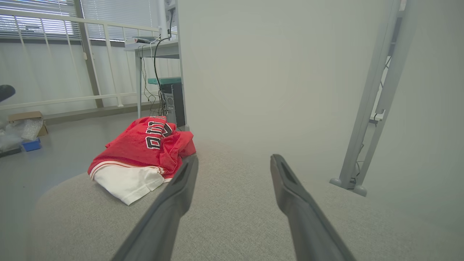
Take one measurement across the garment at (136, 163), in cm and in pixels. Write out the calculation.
True size ≈ 19.9 cm
Endpoints: (110, 193), (173, 123)
Size in the image = √((173 − 110)² + (193 − 123)²) = 94 px
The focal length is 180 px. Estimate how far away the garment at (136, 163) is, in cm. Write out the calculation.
Depth = focal length × true size ÷ size in the image = 180 × 19.9 ÷ 94 = 38.1 cm
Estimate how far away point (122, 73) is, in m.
2.27
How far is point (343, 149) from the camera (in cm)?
59.7
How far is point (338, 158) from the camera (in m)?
0.61
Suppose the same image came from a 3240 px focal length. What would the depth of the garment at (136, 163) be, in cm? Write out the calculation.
Depth = focal length × true size ÷ size in the image = 3240 × 19.9 ÷ 94 = 685.9 cm
